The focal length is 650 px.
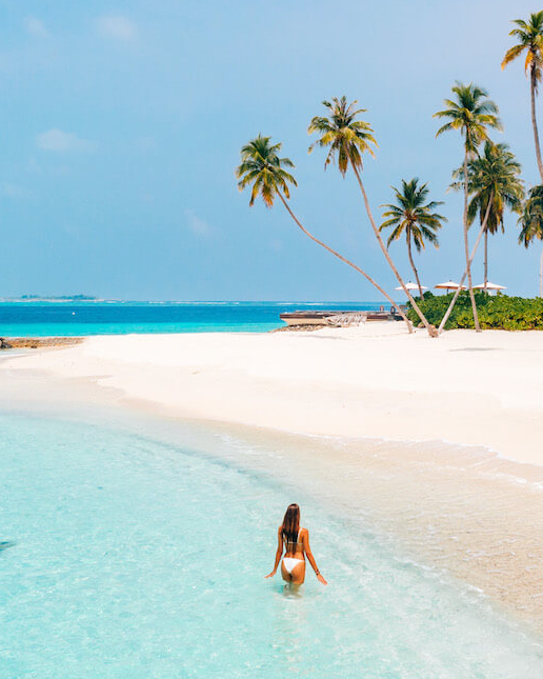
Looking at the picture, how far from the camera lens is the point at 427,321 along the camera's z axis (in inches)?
1758

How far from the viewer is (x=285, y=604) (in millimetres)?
6643

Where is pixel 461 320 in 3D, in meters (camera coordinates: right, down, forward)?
(13.70, -1.36, 46.27)

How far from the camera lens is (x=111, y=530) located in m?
8.91

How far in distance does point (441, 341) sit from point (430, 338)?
121 inches

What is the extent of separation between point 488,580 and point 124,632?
3813 millimetres

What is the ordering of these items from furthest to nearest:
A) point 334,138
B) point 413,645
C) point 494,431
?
point 334,138 > point 494,431 > point 413,645

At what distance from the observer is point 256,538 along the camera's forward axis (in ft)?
27.7

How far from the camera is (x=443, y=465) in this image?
10965 millimetres

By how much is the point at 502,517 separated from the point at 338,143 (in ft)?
120

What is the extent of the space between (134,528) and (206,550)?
1.33m

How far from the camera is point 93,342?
4264cm

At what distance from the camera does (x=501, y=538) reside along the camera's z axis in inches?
311

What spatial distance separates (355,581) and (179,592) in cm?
192

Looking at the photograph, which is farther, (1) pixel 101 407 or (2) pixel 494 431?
(1) pixel 101 407

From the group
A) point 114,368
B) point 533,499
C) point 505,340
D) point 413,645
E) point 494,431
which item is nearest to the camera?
point 413,645

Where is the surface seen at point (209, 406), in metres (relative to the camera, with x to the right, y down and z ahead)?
(-1.66, 1.83, 17.55)

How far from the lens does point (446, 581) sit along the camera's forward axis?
22.8 ft

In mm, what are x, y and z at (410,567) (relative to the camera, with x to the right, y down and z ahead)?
(1590, 2603, 7334)

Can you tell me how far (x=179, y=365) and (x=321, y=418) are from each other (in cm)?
1174

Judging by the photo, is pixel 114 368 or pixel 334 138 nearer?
pixel 114 368

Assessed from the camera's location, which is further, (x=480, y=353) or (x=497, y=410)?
(x=480, y=353)

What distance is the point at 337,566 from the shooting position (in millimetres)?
7456
